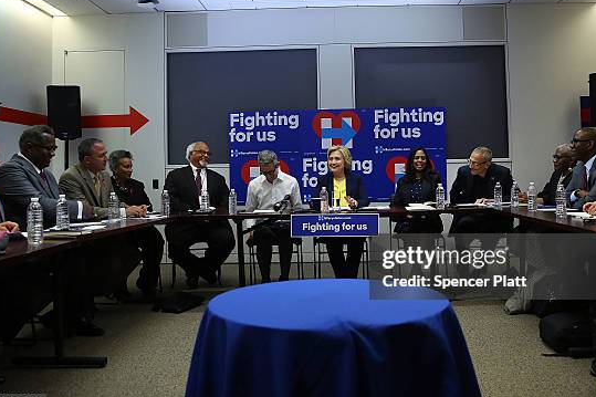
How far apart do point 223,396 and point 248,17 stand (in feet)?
18.8

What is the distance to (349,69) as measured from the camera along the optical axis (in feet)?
20.1

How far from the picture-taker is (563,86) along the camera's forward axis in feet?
19.8

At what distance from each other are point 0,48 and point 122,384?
14.6ft

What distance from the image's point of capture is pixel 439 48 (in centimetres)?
610

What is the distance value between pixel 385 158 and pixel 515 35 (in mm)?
2174

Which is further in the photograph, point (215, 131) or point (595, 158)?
point (215, 131)

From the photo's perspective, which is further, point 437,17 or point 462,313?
point 437,17

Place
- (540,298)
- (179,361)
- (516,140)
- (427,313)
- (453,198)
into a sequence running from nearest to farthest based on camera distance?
(427,313), (179,361), (540,298), (453,198), (516,140)

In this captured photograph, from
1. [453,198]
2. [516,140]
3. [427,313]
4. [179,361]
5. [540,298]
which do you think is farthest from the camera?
[516,140]

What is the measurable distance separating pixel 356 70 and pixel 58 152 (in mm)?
3861

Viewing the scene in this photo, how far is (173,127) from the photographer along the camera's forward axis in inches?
247

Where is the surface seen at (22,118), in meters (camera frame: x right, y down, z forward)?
(-3.09, -0.89, 5.72)

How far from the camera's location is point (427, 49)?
6.11m

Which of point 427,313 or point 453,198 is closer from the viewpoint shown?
point 427,313

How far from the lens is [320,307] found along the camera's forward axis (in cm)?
125

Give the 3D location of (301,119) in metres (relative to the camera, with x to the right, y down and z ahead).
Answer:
(0.04, -0.95, 6.10)

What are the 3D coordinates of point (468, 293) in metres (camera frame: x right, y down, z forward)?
(1.44, 0.80, 4.24)

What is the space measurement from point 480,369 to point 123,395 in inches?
67.3

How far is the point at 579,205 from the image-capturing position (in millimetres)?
3924

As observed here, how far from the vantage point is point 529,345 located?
2.87m

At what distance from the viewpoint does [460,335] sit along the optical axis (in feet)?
4.24

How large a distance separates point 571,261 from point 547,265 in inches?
17.4
